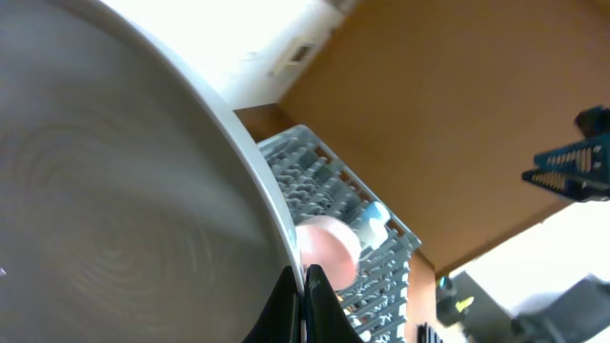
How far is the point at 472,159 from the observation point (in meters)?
0.88

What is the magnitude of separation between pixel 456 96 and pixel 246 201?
0.90 meters

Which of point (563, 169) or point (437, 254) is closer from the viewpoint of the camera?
point (563, 169)

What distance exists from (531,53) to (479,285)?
6.548 ft

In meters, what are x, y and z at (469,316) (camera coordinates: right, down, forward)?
(1.224, 1.084, 2.303)

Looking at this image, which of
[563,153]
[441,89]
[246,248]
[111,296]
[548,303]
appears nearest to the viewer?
[246,248]

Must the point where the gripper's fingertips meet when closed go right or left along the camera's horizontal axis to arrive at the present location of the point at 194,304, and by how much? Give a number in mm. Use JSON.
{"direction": "left", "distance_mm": 44}

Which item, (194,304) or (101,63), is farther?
(194,304)

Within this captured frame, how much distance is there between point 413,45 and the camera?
87.3 cm

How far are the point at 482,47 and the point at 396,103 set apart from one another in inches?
10.15

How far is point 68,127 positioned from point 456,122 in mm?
923

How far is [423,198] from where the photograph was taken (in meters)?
0.96

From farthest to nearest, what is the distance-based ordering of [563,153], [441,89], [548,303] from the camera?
[548,303]
[441,89]
[563,153]

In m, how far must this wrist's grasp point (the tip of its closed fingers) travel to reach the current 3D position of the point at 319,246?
0.35

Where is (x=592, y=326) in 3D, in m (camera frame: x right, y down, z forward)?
(1.889, 1.017, 2.032)

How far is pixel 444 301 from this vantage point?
217.4 cm

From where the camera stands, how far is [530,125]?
0.81 metres

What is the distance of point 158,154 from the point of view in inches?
4.25

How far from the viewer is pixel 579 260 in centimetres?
196.0

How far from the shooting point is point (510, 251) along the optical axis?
2.12 m

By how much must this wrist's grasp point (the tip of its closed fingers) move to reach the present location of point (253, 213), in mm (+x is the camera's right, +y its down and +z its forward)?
(-16, -21, 3)

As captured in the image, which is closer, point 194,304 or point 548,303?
point 194,304

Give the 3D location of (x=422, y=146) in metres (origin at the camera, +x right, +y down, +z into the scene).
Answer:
(0.347, -0.078, 0.923)

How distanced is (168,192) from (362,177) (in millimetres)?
935

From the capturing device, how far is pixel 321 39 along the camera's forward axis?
932mm

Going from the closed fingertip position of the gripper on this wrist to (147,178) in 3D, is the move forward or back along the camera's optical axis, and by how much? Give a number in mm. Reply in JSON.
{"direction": "forward", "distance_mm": 19}

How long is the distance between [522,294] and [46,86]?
9.063 ft
